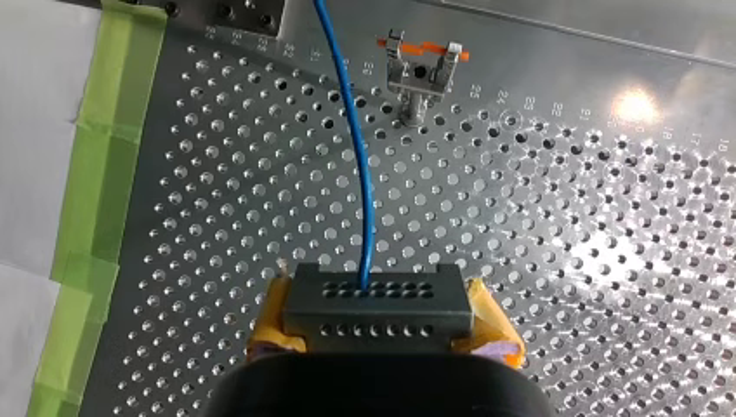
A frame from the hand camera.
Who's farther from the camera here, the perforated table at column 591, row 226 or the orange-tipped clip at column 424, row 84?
perforated table
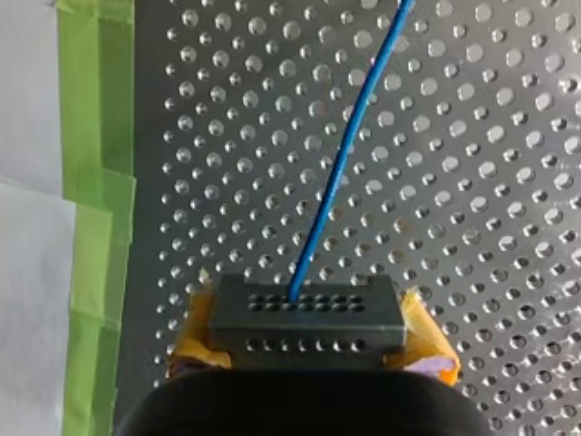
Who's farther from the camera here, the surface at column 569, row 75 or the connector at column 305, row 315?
surface at column 569, row 75
